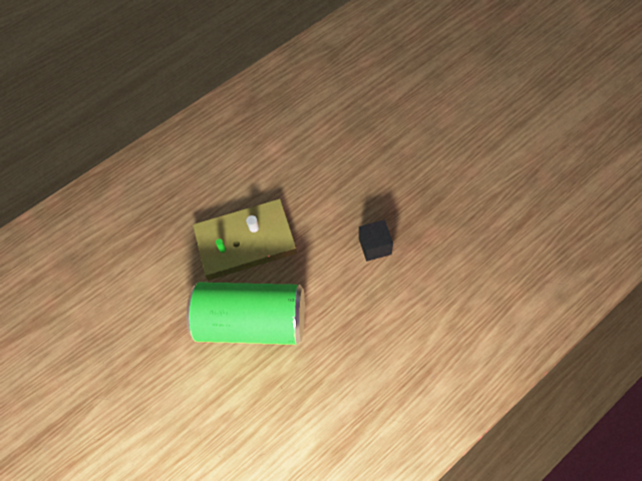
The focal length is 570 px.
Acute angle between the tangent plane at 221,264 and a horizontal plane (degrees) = 1
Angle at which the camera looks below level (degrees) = 63
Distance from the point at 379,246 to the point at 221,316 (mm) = 199
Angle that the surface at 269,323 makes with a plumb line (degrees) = 53
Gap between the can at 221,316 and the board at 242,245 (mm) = 21
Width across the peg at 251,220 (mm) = 13
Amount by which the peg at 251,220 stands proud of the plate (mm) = 19
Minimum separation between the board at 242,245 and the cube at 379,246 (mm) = 78
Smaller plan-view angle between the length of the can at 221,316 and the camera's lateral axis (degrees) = 3
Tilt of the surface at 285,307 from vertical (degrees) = 84
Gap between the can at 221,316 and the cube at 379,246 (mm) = 87
